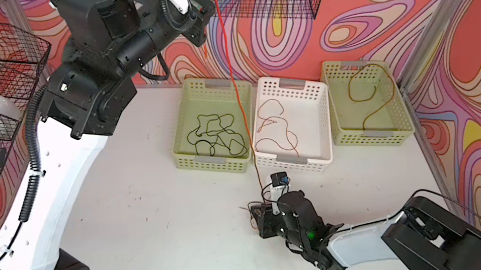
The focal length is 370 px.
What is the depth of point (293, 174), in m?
1.011
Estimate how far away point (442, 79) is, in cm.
109.5
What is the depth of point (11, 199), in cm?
101.2
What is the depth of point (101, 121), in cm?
40.7
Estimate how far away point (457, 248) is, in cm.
49.1
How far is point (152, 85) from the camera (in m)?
1.264
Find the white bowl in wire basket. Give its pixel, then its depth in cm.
(1, 107), 74.5 cm
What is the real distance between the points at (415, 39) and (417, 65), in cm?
9.1
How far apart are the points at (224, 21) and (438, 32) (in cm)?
64.2
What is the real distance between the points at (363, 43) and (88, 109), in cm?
103.0
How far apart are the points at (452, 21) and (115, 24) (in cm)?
104.8
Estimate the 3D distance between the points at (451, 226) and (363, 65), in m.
0.814
